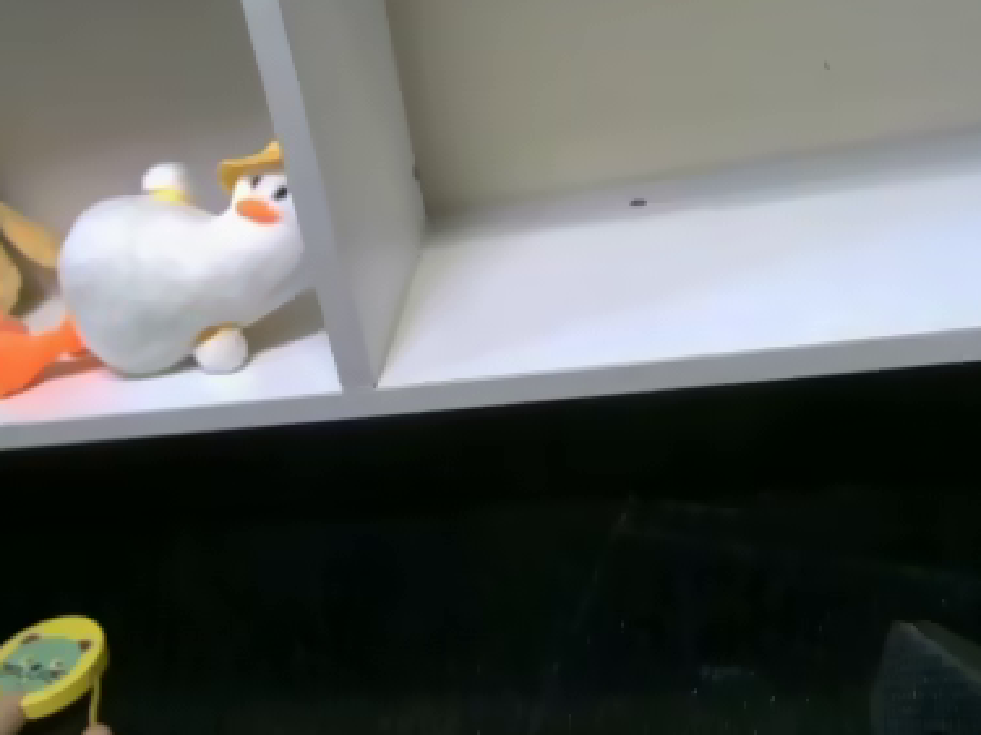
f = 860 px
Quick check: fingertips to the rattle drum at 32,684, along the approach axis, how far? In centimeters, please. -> 12.2 cm.
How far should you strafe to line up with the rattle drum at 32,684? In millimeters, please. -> 139 mm to the left.
